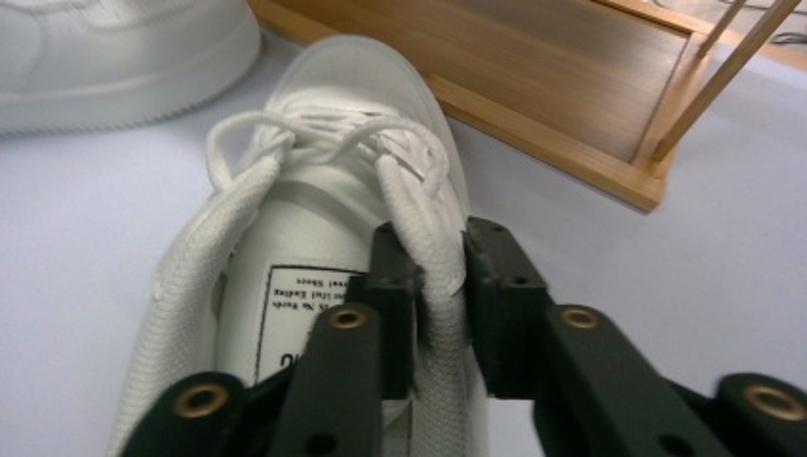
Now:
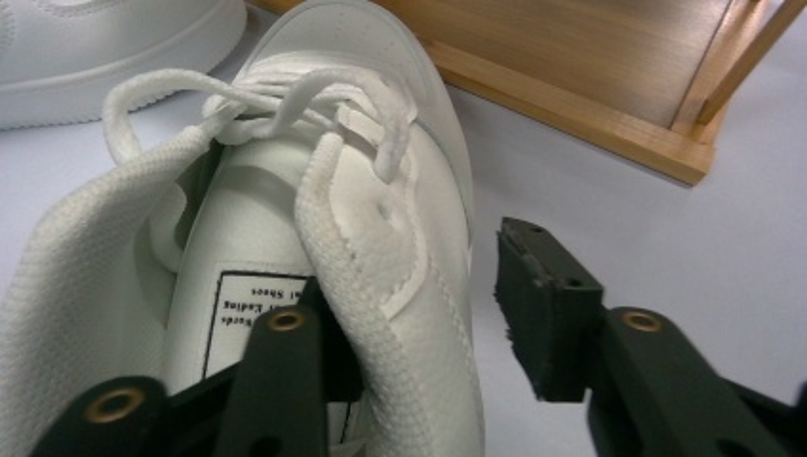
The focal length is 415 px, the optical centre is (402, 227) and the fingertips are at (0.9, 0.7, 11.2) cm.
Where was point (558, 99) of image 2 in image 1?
[537, 132]
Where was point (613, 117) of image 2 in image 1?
[584, 150]
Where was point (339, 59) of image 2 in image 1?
[362, 96]
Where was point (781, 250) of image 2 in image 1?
[716, 270]
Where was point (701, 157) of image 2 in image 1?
[655, 189]
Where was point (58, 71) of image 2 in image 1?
[85, 83]
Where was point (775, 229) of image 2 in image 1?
[712, 252]
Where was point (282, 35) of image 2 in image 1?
[306, 69]
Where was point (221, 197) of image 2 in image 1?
[274, 206]
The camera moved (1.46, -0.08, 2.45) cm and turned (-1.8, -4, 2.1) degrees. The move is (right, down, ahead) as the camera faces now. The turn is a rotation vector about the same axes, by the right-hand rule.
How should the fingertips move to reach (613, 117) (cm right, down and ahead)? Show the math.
Match in image 1: (584, 150)
Lens distortion: small
With the camera's turn undone = (584, 150) rotated by (1.8, 4, -2.1) degrees = (618, 126)
Shift in y = 126 - 117 = 9 px, too small to triangulate
Depth by eye ≈ 21.1 cm
Right of the camera = (x - centre x) · depth / focal length = (613 - 402) · 21.1 / 415 = 10.7 cm
Down from the camera = (y - centre y) · depth / focal length = (117 - 227) · 21.1 / 415 = -5.6 cm
From the fingertips = (right, down, depth) - fingertips = (10.7, -5.6, 21.1) - (0.9, 0.7, 11.2) = (9.8, -6.3, 9.9) cm
Would the fingertips close on that exact spot? no
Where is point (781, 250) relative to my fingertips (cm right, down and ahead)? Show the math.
Match in image 1: (716, 270)
Lens distortion: small
With the camera's turn undone = (716, 270) rotated by (1.8, 4, -2.1) degrees = (765, 246)
Shift in x = 765 - 781 = -16 px
Pixels from centre = 765 - 402 = 363 px
Depth = (focal length · move right - pixels from centre · move ahead) / shift = (415 · 1.46 - 363 · 2.45) / (-16) = (605.9 - 889.35) / (-16) = -283.45 / (-16) = 17.7 cm
Right of the camera = (x - centre x) · depth / focal length = (781 - 402) · 17.7 / 415 = 16.2 cm
Down from the camera = (y - centre y) · depth / focal length = (250 - 227) · 17.7 / 415 = 1.0 cm
From the fingertips = (right, down, depth) - fingertips = (16.2, 1.0, 17.7) - (0.9, 0.7, 11.2) = (15.3, 0.3, 6.5) cm
Would the fingertips close on that exact spot? no
